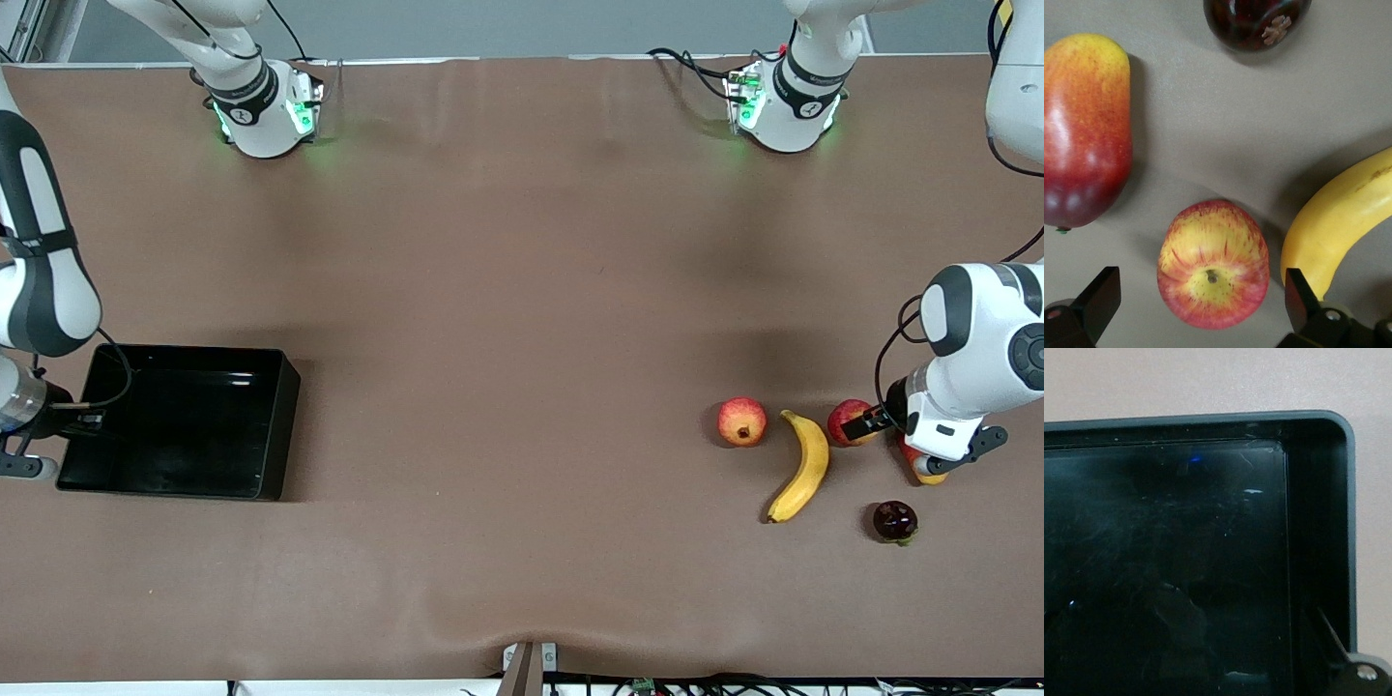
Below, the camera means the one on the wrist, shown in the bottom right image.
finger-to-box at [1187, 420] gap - 81 mm.
